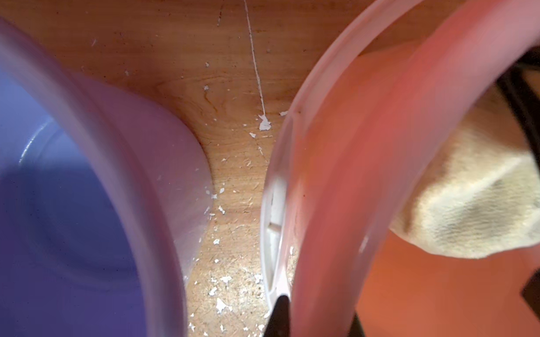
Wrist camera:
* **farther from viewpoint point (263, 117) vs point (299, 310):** point (263, 117)
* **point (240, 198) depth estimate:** 0.28 m
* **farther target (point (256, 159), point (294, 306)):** point (256, 159)
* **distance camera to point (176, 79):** 0.26 m
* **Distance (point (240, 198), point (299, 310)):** 0.21 m
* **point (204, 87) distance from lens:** 0.26 m
